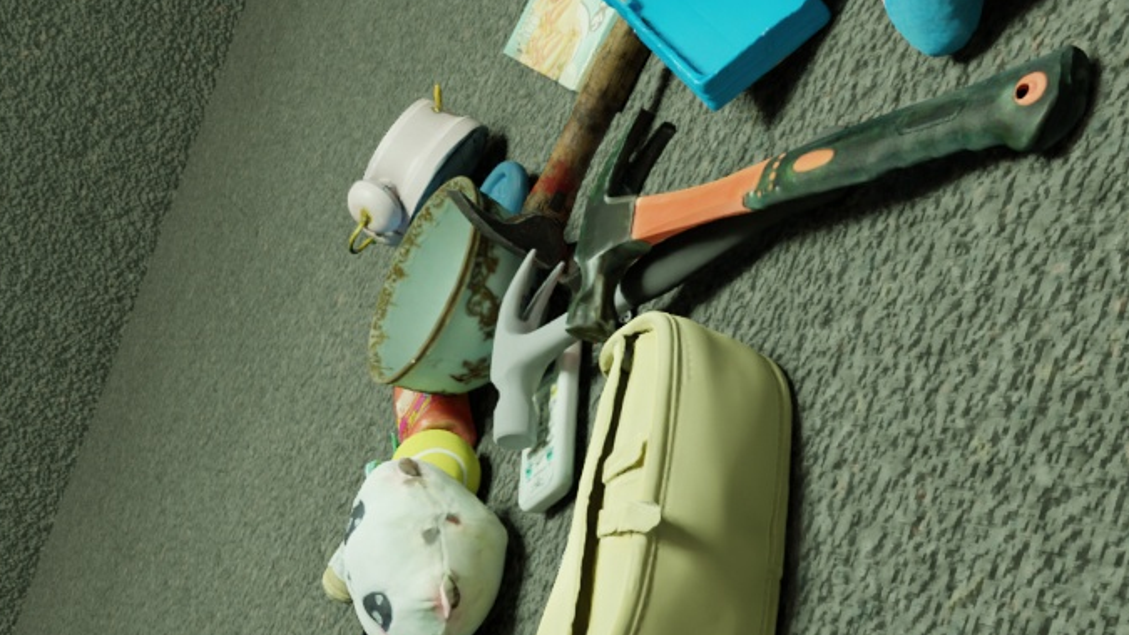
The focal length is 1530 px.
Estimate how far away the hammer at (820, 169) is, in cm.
78.8
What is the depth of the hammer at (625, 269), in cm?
91.1
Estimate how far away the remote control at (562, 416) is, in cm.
100.7
